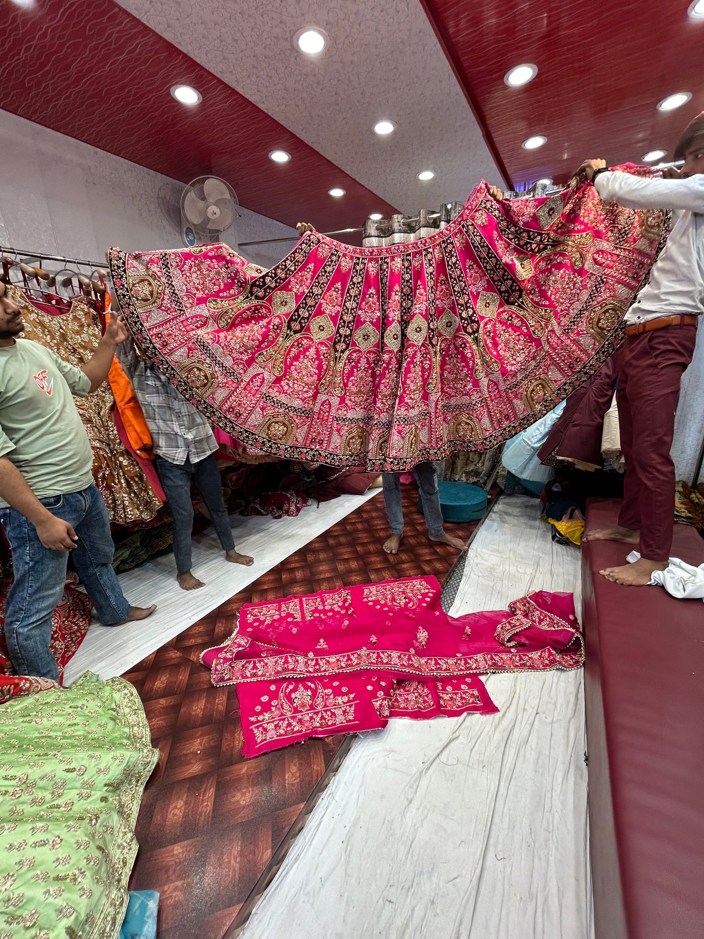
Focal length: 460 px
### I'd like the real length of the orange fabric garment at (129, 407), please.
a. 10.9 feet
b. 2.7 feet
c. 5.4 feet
b

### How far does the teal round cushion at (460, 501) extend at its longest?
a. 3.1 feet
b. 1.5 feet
b

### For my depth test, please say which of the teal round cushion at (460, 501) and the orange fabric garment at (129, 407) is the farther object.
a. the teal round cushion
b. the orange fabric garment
a

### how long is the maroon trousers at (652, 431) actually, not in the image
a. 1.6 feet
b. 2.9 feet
b

